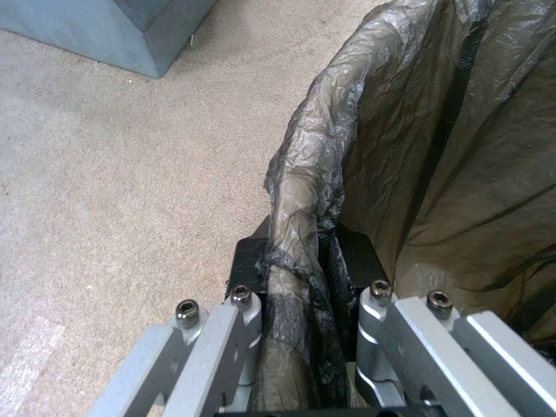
Of the spot at pixel 275,128 and the spot at pixel 129,92, the lower depth value goes to the spot at pixel 275,128.
The direct distance between the spot at pixel 275,128 and the spot at pixel 41,56 works out to 21.5 inches.
The spot at pixel 41,56 lies at roughly 23.7 inches from the camera.
Relative to the camera, the spot at pixel 223,178 sits at a depth of 16.9 inches.
Going straight from the spot at pixel 52,211 to the spot at pixel 223,178 covers 10.9 inches.
Seen from the camera, the spot at pixel 262,156 lies at a depth of 17.2 inches.
